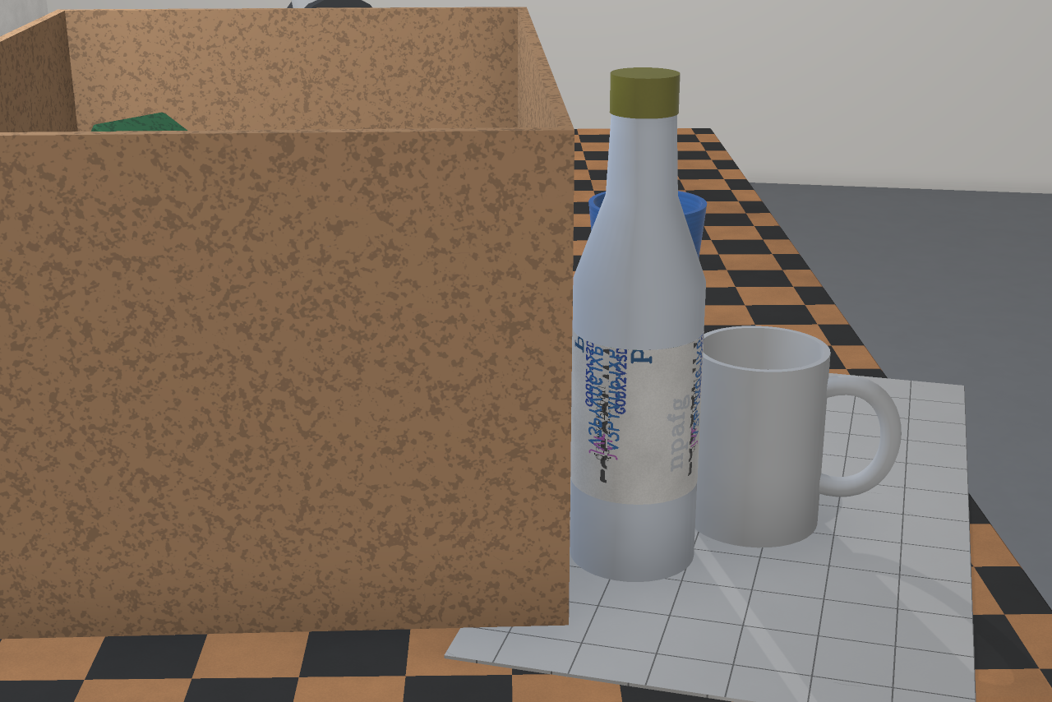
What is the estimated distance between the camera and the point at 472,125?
0.955 m

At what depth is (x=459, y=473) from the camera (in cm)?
60.9

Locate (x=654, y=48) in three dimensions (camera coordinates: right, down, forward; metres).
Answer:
(0.358, -0.841, 4.020)

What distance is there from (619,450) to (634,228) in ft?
0.334

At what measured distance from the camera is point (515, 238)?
0.575m

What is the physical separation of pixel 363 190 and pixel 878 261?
9.639ft

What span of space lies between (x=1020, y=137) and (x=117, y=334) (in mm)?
3731

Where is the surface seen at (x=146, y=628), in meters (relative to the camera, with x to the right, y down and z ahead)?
(-0.165, 0.120, 0.627)

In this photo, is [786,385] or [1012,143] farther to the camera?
[1012,143]

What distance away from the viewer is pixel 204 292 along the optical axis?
577 mm

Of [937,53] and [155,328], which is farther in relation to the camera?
[937,53]

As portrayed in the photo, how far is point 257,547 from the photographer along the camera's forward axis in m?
0.617

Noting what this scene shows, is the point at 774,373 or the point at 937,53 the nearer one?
the point at 774,373

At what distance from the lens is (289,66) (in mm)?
936

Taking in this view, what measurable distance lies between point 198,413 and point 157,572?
0.077 m

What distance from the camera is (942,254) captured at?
3.421m

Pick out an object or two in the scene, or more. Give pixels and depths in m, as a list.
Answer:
- mug [775,436]: 0.684 m

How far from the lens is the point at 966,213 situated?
3780 millimetres
